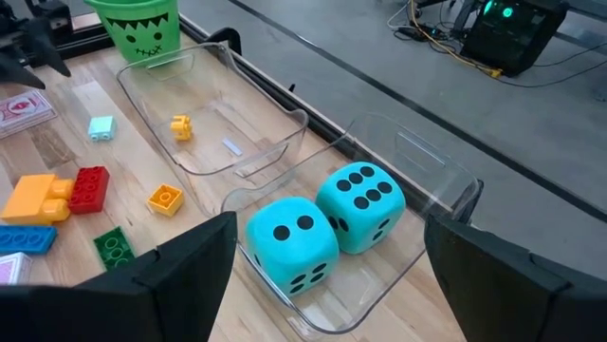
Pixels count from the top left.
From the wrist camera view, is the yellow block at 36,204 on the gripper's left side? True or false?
True.
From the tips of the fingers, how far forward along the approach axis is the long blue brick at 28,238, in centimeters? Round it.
21 cm.
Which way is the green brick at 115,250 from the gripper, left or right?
Left.
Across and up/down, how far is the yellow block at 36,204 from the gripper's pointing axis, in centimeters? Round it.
33 cm left, 11 cm down.
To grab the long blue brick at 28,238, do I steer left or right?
Left.
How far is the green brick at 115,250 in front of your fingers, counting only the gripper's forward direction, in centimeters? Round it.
20 cm.
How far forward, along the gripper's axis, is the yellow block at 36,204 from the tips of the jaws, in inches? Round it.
9 in.
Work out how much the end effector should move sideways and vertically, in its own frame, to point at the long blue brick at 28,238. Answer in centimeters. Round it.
33 cm left, 14 cm down.
